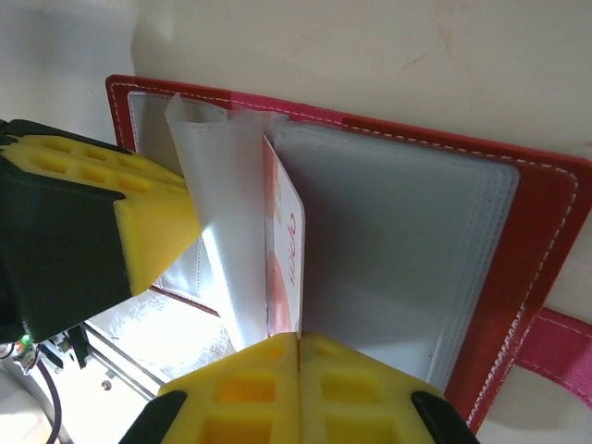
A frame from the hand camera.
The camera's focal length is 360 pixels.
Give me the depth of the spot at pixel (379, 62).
9.0 cm.

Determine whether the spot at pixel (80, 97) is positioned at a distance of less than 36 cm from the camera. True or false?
True.

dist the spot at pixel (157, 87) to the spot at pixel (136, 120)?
2.1 cm.

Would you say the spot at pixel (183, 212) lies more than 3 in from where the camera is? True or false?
True.

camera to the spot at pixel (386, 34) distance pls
8.7 cm.

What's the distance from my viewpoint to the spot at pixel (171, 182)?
13.3 cm.

